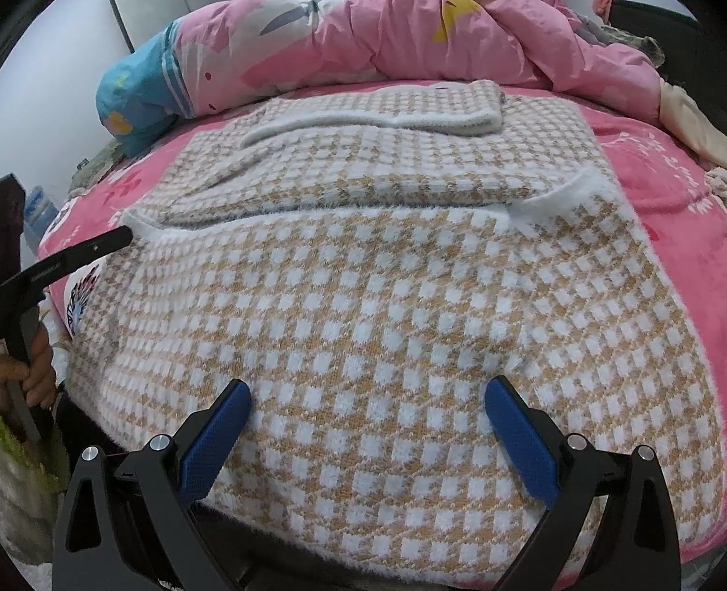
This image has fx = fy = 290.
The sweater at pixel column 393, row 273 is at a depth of 5.0 inches.
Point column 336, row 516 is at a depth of 3.4 inches.
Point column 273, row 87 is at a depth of 18.1 inches.
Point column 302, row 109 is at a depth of 9.6 inches.
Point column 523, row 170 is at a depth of 5.6 inches.
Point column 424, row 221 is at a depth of 5.2 inches.
